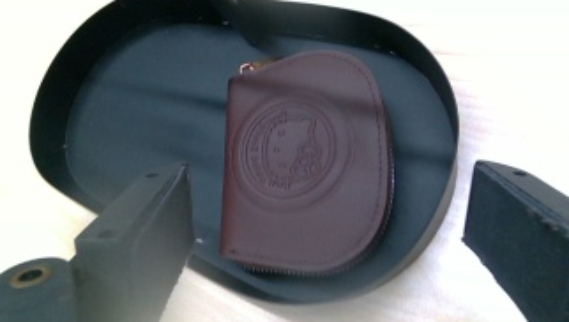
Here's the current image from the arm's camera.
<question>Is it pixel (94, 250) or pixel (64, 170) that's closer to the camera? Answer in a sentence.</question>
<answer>Pixel (94, 250) is closer.</answer>
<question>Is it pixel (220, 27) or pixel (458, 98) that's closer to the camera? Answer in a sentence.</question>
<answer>The nearer one is pixel (458, 98).</answer>
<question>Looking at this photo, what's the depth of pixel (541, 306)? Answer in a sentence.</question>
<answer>The camera is 0.073 meters from pixel (541, 306).</answer>
